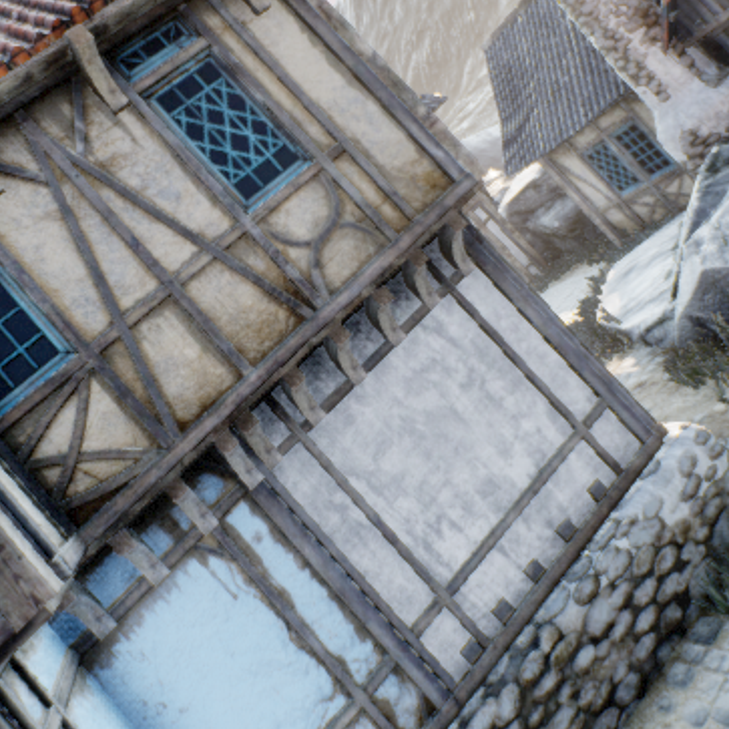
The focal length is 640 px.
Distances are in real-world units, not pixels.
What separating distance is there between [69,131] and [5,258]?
114 centimetres

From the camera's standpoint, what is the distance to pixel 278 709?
5.31m

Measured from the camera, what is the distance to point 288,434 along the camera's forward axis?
18.2 ft

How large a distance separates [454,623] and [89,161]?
15.8ft

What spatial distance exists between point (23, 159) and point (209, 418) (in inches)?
97.0

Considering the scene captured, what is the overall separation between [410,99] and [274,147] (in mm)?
1448

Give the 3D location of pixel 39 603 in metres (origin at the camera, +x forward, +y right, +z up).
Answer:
(3.28, -1.67, -1.20)

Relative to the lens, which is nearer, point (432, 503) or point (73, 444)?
point (73, 444)

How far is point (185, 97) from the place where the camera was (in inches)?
195

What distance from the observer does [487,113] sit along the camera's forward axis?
2594 inches

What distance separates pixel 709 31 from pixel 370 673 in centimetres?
1103

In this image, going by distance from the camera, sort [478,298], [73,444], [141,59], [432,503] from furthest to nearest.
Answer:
[478,298] → [432,503] → [141,59] → [73,444]

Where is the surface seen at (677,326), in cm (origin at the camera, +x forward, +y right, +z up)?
(1006, 446, 65)

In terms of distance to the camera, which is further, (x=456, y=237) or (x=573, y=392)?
(x=573, y=392)

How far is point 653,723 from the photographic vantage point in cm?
582

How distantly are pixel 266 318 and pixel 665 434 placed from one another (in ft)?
13.5

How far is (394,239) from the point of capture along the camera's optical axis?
537cm

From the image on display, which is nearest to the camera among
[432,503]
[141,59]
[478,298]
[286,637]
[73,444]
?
[73,444]

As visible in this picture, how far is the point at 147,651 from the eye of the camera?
5032 mm

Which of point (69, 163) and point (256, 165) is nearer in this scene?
point (69, 163)

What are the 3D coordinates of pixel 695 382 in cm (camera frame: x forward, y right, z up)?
(911, 420, -14)

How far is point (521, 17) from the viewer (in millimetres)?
15561

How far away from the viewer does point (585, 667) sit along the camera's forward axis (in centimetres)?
594
